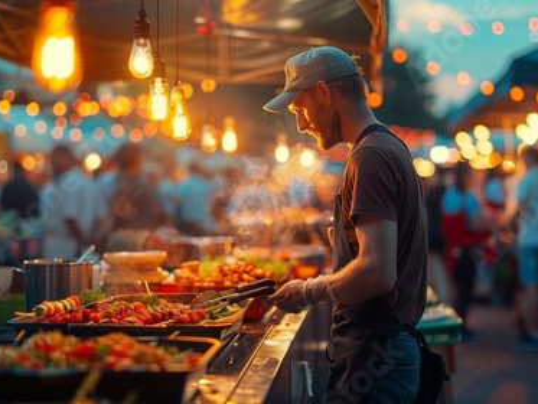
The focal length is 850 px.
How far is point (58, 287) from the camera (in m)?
4.246
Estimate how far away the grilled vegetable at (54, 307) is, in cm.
365.6
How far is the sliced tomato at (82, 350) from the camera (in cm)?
254.3
